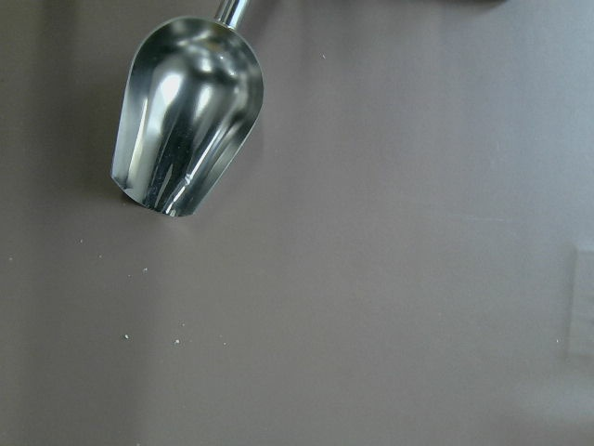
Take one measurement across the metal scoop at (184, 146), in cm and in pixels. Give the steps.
True size ≈ 14.3 cm
Edges: (172, 216), (207, 20)
Size in the image = √((207 - 172)² + (216 - 20)²) = 199 px
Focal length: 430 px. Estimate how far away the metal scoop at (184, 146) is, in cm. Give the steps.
Distance from the camera = focal length × true size / size in the image = 430 × 14.3 / 199 = 30.9 cm
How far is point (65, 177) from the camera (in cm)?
33.0
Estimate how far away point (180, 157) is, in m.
0.318
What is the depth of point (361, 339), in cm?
35.9
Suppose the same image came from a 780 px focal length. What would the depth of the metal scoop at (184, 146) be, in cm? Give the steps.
Distance from the camera = focal length × true size / size in the image = 780 × 14.3 / 199 = 56.1 cm
